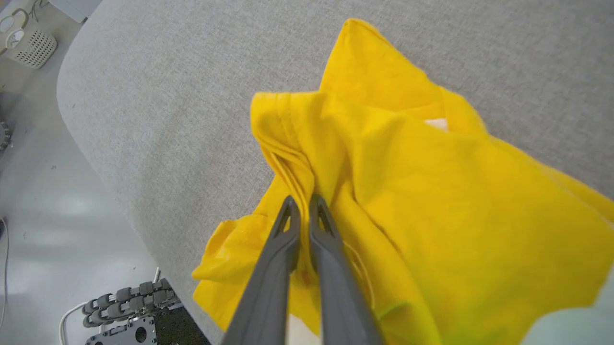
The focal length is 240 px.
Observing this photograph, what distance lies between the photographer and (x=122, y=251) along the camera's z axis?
0.702 m

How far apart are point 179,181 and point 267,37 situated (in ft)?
0.412

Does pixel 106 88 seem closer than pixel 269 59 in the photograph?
No

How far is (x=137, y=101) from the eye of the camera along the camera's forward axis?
210 millimetres

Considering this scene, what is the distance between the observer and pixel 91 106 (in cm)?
24.3

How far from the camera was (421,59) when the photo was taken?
13.1cm

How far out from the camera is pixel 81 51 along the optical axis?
11.17 inches

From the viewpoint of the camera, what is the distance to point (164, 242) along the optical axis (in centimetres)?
18.1

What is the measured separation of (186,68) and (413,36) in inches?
6.66

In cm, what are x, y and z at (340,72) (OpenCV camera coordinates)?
(2.0, -5.6, 13.2)

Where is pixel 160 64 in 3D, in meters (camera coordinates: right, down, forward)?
(-0.127, -0.094, 0.204)

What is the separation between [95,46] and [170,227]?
0.839 ft

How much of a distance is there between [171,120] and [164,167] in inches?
1.50

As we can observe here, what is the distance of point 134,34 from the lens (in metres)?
0.234

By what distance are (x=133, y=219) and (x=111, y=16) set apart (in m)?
0.250

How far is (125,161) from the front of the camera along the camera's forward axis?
0.685ft

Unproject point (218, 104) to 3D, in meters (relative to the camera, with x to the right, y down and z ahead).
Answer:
(-0.063, -0.049, 0.171)

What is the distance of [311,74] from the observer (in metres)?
0.150

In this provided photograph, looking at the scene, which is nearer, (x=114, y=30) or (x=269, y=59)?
(x=269, y=59)

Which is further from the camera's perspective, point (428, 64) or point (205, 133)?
point (205, 133)

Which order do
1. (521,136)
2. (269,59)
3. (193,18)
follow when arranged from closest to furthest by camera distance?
(521,136) → (269,59) → (193,18)

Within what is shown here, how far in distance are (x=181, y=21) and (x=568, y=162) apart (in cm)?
28.6

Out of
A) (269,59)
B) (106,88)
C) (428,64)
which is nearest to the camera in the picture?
(428,64)
